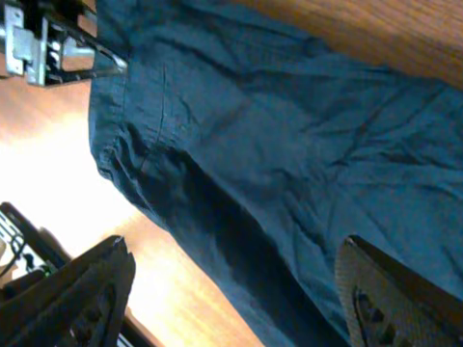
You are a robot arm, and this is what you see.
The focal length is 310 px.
- gripper lateral delta to the dark blue garment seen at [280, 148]: 4.3 cm right
- tool tip to the dark blue garment along axis: 21.2 cm
